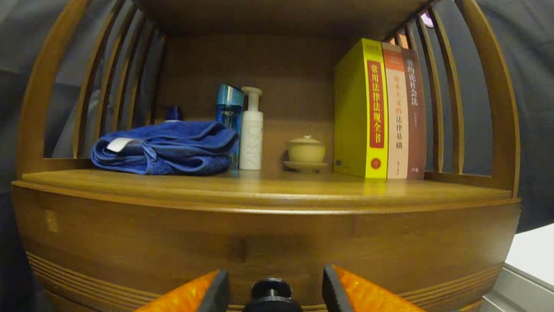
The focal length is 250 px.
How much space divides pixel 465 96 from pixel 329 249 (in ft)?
4.009

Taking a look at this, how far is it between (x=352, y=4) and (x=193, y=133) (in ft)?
1.378

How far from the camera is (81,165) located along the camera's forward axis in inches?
10.94

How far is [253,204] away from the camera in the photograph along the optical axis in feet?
0.554

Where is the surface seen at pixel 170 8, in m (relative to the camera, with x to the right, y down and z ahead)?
(-0.225, -0.369, 0.408)

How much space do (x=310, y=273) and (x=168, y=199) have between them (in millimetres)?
118

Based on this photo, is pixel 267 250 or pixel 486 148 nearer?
pixel 267 250

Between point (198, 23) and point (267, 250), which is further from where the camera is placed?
point (198, 23)

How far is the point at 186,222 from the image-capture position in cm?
15.6

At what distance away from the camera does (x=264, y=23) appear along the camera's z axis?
504mm

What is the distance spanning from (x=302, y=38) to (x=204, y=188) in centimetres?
54.1

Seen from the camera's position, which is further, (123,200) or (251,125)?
(251,125)

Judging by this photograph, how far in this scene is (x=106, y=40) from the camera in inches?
11.58

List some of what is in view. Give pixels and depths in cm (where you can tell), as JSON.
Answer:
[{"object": "countertop", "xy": [270, 187]}, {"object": "white pump bottle", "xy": [251, 128], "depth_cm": 49.4}, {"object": "small lidded cup", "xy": [307, 152], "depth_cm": 46.5}, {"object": "folded blue towel", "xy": [166, 147], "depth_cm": 26.9}, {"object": "drawer", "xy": [126, 247]}, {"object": "blue bottle", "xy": [228, 105], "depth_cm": 46.8}]

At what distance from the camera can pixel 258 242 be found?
6.32 inches

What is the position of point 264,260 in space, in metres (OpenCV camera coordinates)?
(-0.009, 0.084, 0.160)

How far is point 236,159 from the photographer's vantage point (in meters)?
0.480

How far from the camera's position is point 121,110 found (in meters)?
0.390
